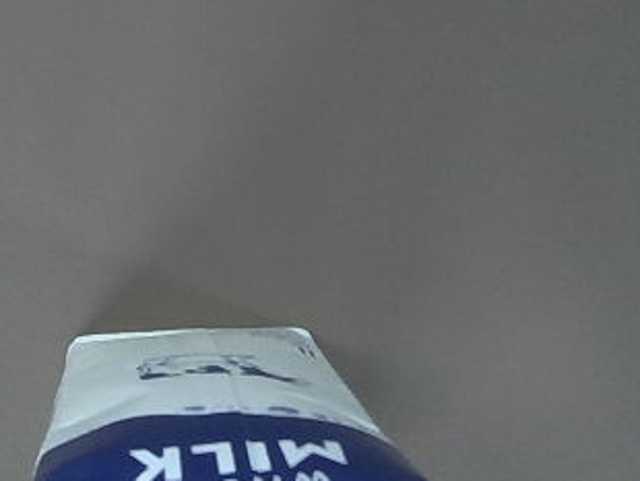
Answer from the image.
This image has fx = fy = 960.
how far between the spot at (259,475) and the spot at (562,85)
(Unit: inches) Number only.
7.6

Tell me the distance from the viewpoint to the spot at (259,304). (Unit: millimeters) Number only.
299

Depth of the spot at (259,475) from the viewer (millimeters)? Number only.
162

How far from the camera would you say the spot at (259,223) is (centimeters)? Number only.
29.6

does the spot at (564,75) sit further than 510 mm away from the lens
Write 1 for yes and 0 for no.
0

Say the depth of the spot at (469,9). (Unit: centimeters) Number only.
30.2

